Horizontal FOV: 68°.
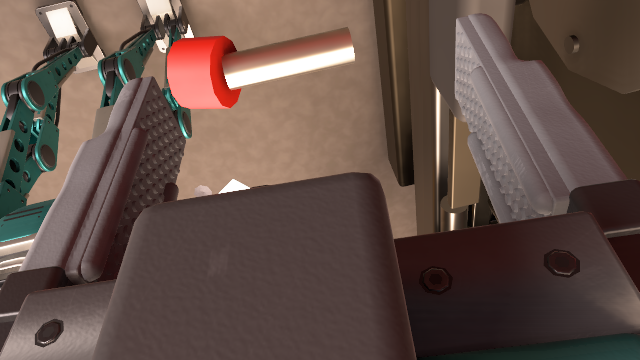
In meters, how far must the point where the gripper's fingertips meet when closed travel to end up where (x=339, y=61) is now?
0.218

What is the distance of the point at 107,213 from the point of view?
0.357 feet

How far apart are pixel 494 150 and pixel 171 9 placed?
1388mm

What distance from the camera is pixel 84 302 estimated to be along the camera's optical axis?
7.8 centimetres

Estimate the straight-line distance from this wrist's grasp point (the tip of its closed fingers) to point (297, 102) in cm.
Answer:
153.4

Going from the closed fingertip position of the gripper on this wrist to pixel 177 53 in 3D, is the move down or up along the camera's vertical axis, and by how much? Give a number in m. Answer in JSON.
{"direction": "up", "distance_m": 0.064}

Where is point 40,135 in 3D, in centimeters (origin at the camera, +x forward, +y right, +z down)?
(110.7, -65.6, -10.4)

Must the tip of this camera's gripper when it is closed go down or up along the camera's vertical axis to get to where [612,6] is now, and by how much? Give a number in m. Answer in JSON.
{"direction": "up", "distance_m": 0.168}

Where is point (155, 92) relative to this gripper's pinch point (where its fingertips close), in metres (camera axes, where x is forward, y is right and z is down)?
(-0.007, -0.048, 0.004)

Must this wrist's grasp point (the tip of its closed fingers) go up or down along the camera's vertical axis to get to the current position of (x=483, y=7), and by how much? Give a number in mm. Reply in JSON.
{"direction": "up", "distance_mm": 80}

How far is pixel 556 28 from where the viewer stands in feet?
2.183

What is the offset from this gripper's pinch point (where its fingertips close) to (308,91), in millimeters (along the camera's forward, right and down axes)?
(1489, -36, -277)

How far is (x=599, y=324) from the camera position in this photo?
0.197ft

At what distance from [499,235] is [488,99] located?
1.99 inches

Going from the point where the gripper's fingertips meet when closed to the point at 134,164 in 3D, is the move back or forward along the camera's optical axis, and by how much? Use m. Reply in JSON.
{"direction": "back", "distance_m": 0.033}

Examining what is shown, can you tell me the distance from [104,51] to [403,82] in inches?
36.26

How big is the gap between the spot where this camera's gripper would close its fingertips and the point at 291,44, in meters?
0.217

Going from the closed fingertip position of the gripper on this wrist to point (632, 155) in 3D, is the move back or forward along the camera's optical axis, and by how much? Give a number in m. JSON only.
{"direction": "forward", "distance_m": 0.513}

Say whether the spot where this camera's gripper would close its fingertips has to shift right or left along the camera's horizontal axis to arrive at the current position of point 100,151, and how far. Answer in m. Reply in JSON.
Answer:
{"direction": "left", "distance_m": 0.054}

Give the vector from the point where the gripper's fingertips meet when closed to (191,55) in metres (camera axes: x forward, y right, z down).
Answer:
(0.196, -0.092, -0.061)
